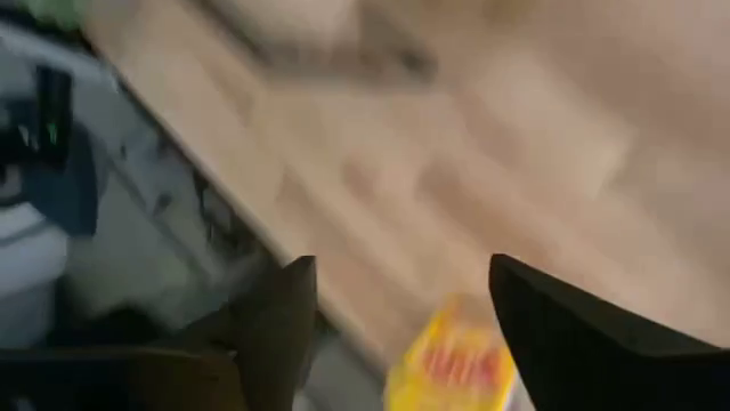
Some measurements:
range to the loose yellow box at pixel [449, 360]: 27.4 centimeters
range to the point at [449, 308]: 33.8 centimeters
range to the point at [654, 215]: 24.2 centimeters
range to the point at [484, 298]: 31.9 centimeters
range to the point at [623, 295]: 26.3 centimeters
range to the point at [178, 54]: 44.6 centimeters
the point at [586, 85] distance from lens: 24.3 centimeters
